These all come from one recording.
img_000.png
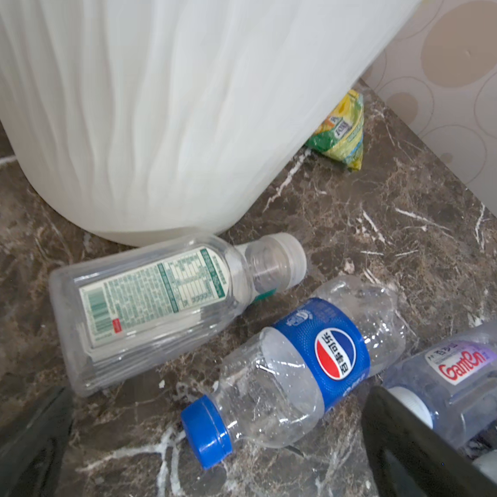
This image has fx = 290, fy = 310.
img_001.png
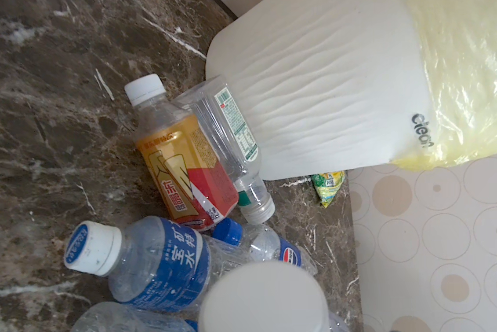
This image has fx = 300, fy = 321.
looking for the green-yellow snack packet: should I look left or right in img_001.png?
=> right
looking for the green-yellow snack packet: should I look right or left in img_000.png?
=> right
